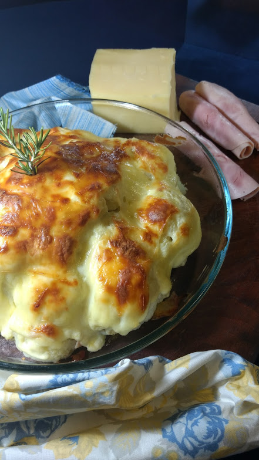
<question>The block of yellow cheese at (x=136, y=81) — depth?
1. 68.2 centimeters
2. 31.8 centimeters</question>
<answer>1. 68.2 centimeters</answer>
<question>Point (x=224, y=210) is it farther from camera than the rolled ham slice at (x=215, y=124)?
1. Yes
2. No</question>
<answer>2. No</answer>
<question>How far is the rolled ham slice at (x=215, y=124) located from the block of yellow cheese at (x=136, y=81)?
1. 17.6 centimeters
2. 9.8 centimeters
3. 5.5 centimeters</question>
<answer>2. 9.8 centimeters</answer>
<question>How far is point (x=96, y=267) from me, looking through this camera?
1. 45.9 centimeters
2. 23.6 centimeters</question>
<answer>1. 45.9 centimeters</answer>
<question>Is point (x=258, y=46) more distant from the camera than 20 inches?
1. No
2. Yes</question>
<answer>2. Yes</answer>
